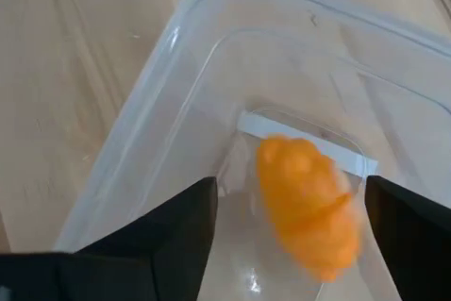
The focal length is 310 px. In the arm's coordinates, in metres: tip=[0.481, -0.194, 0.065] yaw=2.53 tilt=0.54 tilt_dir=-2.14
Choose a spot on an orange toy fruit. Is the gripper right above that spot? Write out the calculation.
Orange toy fruit: at (305, 188)
Going straight down, the gripper lands at: (291, 189)
Offset right in the image ≈ 0.006 m
Offset up in the image ≈ 0.000 m
Image right, in the arm's axes = (cos(yaw), sin(yaw)) = (cos(2.53), sin(2.53)) = (-0.819, 0.574)
Image up, in the arm's axes = (-sin(yaw), cos(yaw)) = (-0.574, -0.819)
Move = offset right · image right + offset up · image up = 0.006 · (-0.819, 0.574) + 0.000 · (-0.574, -0.819) = (-0.005, 0.003) m
Goal = tip + move = (0.481, -0.194) + (-0.005, 0.003) = (0.476, -0.191) m
Distance to move = √((-0.005)² + 0.003²) = 0.006 m
Lined up (within 0.02 m)? 0.006 < 0.02, so yes
